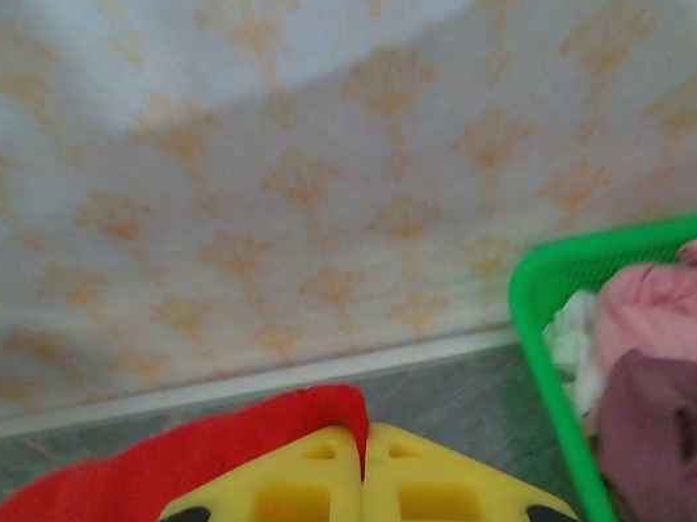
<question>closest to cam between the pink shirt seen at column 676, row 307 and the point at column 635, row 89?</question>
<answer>The point at column 635, row 89</answer>
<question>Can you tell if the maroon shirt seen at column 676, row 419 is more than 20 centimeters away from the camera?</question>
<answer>Yes</answer>
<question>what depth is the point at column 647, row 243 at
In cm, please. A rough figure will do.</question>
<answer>44 centimeters</answer>
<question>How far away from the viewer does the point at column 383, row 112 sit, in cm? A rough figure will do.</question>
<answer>34 centimeters</answer>
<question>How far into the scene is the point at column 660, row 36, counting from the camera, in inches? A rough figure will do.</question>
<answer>13 inches</answer>
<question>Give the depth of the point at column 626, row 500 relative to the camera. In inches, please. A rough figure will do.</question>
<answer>12 inches</answer>
